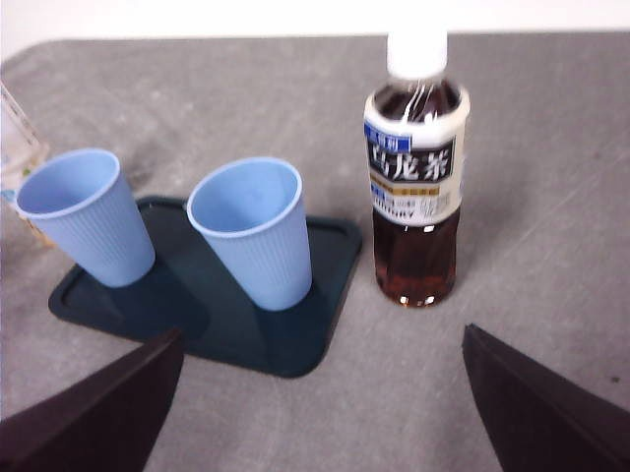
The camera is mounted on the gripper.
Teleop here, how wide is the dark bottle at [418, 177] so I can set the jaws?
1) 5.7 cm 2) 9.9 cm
1
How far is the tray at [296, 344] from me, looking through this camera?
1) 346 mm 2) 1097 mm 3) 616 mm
1
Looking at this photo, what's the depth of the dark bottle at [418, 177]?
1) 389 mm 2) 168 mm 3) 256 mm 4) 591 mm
3
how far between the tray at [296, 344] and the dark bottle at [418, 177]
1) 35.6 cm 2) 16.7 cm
2
